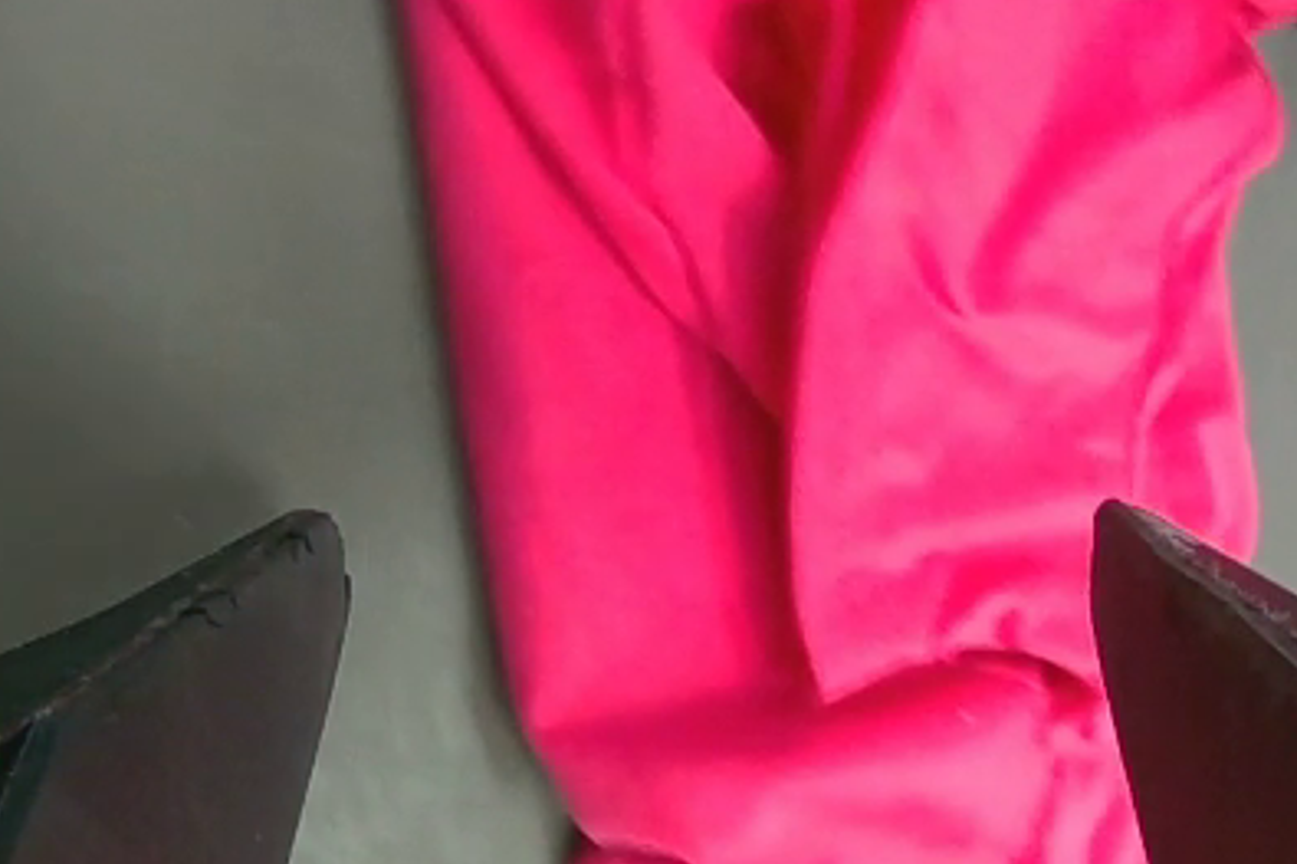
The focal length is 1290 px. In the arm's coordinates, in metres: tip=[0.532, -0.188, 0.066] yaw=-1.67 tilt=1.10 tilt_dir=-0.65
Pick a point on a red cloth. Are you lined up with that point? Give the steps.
Red cloth: pixel (852, 110)
Going straight down, the gripper lands at: (529, 514)
Error right in the picture ≈ 0.045 m
Error up in the picture ≈ 0.058 m
Picture right, in the arm's axes = (cos(yaw), sin(yaw)) = (cos(-1.67), sin(-1.67)) = (-0.099, -0.995)
Picture up, in the arm's axes = (-sin(yaw), cos(yaw)) = (0.995, -0.099)
Move = error right · picture right + error up · picture up = 0.045 · (-0.099, -0.995) + 0.058 · (0.995, -0.099) = (0.053, -0.051) m
New position = tip + move = (0.532, -0.188) + (0.053, -0.051) = (0.585, -0.239) m
Length of the move = √(0.053² + (-0.051)²) = 0.074 m
Lined up (within 0.02 m)? 0.074 ≥ 0.02, so no
